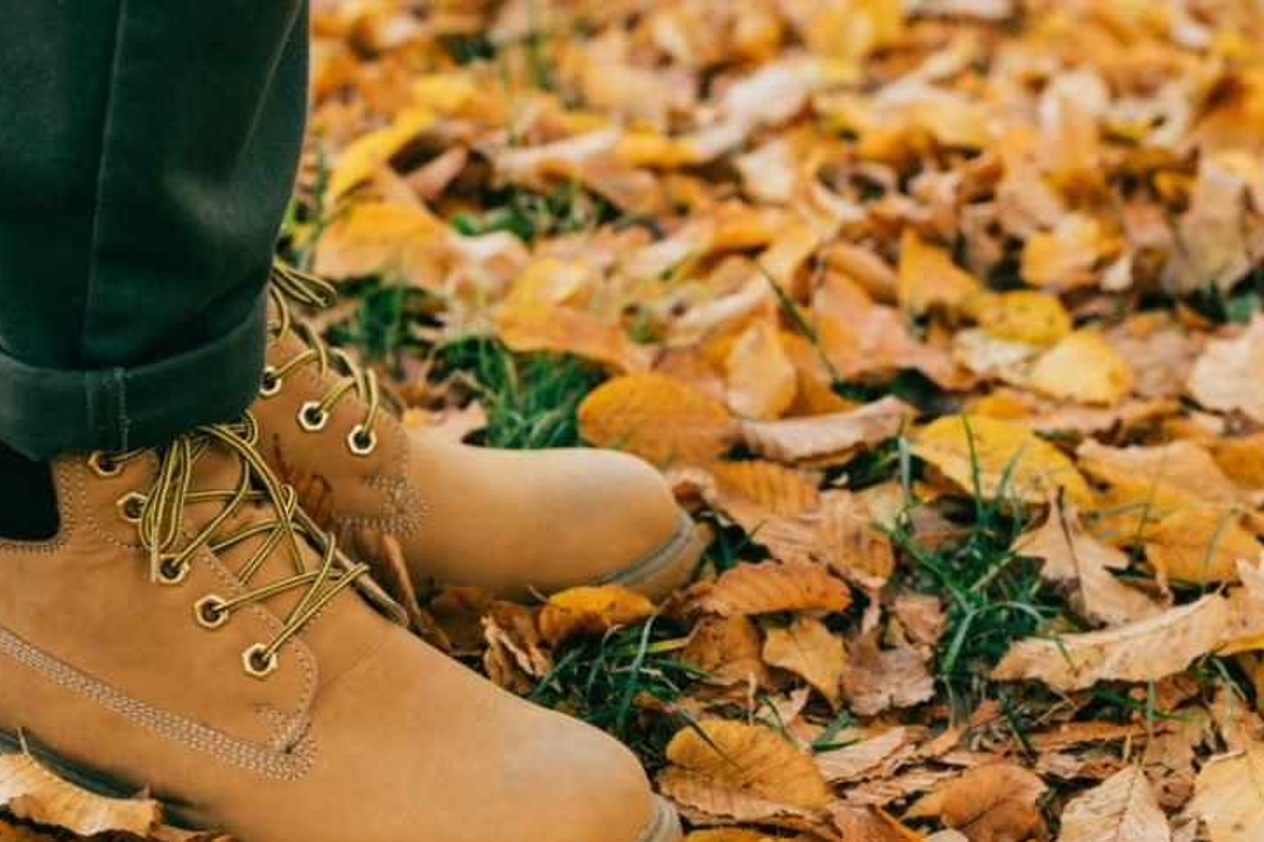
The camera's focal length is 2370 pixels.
How far does the camera sit from the laced shoelace at <224, 535> in cm? Format: JSON -> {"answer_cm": 88.7}
Is the cuffed pant hem at <89, 390> in excess of 40 cm from the lens? Format: JSON -> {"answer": true}
What depth would a depth sensor at the camera report for the point at <1130, 743> in cm? Format: JSON -> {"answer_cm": 102.5}
Estimate the true distance between the laced shoelace at <224, 535> and the cuffed pant hem at <89, 390>. Answer in cm. Format: JSON -> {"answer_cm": 9.9}
